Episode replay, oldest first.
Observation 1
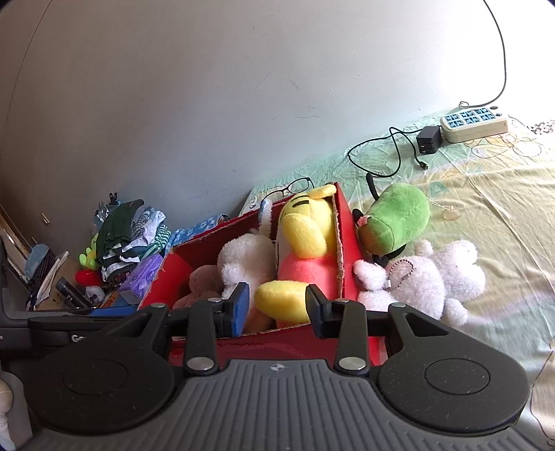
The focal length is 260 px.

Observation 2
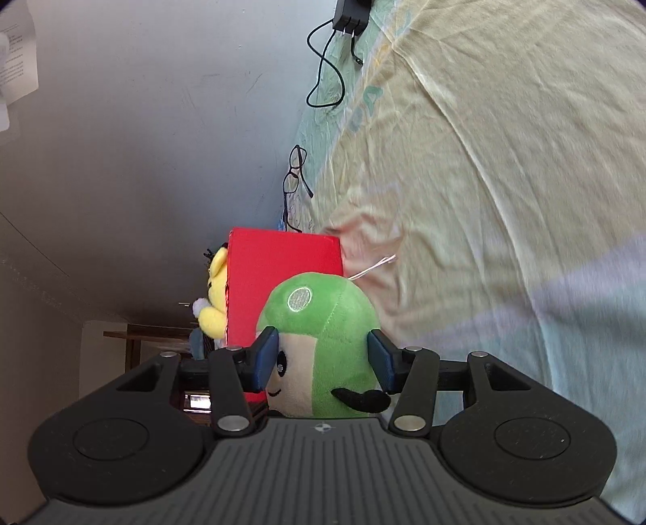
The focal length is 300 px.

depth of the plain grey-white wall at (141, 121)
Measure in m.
Roughly 0.596 m from the viewpoint.
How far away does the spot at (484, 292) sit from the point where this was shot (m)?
Roughly 0.140 m.
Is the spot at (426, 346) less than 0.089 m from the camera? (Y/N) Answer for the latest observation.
N
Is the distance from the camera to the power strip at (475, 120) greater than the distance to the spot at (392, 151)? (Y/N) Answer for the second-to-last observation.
N
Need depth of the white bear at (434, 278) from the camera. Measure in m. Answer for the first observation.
Depth: 0.211 m.
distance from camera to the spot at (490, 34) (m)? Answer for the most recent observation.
Around 0.118 m.
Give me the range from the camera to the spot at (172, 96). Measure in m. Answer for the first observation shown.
Looks like 0.664 m.
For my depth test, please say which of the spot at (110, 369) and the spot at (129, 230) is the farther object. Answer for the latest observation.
It's the spot at (110, 369).
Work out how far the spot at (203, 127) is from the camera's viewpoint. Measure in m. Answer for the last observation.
Maybe 0.656 m.
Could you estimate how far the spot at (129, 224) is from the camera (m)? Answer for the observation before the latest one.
Roughly 0.728 m from the viewpoint.
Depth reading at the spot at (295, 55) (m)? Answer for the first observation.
Roughly 0.552 m.
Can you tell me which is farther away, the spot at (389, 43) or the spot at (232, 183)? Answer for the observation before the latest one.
The spot at (232, 183) is the more distant one.
